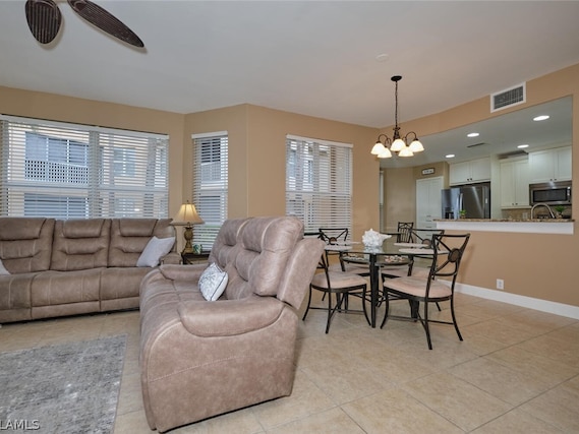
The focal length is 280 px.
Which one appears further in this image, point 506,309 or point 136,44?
point 506,309

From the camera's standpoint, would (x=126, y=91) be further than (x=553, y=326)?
Yes

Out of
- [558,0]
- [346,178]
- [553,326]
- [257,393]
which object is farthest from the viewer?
[346,178]

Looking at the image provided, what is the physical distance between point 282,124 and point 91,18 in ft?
9.06

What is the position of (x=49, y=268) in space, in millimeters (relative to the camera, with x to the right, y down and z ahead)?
(-2764, 596, 3294)

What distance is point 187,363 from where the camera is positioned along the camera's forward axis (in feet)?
4.51

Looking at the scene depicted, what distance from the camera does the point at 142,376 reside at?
1.31m

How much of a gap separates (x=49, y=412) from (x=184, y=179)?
135 inches

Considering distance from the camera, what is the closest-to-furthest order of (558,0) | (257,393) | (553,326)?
(257,393) < (558,0) < (553,326)

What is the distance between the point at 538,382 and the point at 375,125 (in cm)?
429

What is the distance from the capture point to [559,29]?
2.47m

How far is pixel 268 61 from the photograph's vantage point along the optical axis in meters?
3.05

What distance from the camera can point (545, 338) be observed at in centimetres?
249

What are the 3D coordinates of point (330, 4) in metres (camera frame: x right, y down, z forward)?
(0.32, -1.66, 2.21)

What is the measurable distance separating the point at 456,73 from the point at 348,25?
1.60 meters

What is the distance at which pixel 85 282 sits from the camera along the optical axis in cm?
300

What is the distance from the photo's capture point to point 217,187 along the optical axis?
4.42 m

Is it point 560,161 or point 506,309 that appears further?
point 560,161

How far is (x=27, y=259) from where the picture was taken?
3.24 meters

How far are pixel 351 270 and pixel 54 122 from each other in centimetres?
432

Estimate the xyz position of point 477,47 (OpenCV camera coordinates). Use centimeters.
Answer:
(182, -165, 271)

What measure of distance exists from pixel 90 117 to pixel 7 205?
1.53 metres

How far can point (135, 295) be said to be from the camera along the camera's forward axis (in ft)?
10.5
